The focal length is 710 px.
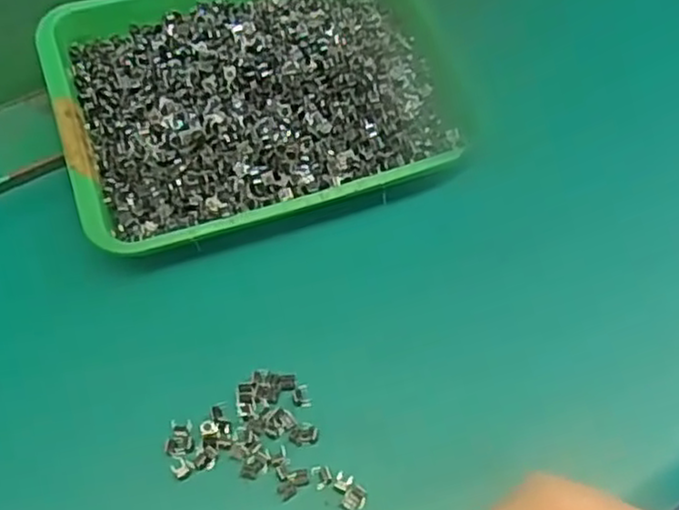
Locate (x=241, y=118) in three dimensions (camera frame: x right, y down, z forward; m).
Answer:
(-0.050, -0.069, 0.367)

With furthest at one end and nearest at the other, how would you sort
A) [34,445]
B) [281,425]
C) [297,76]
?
[34,445]
[297,76]
[281,425]

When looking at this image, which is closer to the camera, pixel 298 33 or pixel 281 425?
pixel 281 425

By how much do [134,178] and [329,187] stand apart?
0.098 m

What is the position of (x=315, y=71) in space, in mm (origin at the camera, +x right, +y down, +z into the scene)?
(-13, -96, 386)

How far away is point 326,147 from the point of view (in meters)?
0.369

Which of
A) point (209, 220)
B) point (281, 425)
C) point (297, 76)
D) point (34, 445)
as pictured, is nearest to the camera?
point (281, 425)

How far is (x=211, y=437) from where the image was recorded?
296 millimetres

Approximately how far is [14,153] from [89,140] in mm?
50

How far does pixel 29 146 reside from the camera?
38.6 cm

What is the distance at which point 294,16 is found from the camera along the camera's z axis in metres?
0.410

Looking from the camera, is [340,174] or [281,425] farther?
[340,174]

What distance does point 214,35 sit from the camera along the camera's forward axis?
39.6 cm

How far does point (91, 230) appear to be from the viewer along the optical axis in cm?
33.6

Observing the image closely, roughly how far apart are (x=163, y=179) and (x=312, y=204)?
76mm

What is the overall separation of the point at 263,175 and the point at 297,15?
0.365ft

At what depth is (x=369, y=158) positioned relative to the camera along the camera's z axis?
14.55 inches

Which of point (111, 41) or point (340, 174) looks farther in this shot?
point (111, 41)

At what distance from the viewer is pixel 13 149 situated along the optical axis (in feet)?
1.259

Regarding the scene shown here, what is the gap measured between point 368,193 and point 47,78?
0.180 metres

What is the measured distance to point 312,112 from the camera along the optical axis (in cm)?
37.8

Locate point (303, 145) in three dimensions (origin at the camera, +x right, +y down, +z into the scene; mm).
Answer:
(-19, -55, 367)
